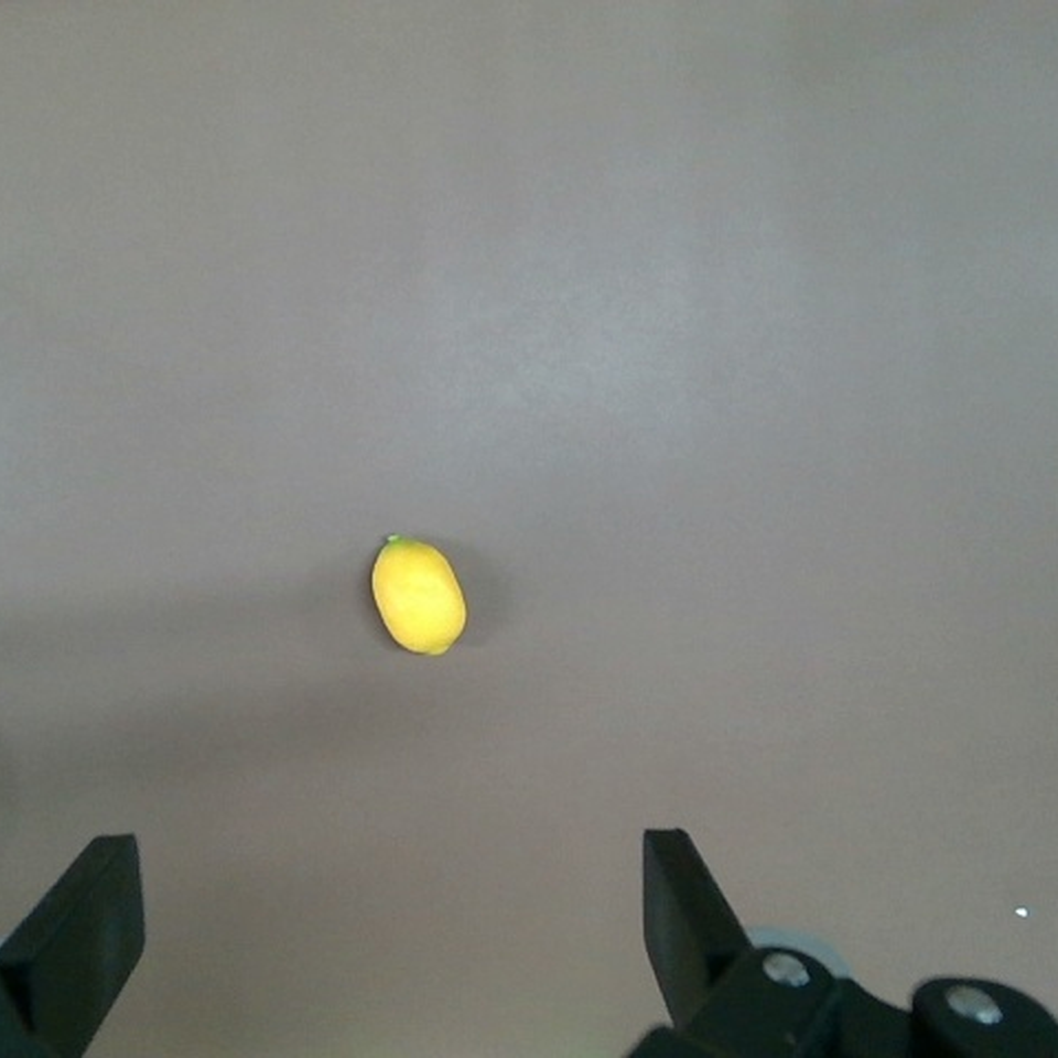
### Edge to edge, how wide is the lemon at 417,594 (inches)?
2.2 in or so.

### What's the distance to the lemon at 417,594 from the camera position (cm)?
59.4 cm or so.

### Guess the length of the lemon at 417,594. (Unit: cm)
Probably 9.0 cm.

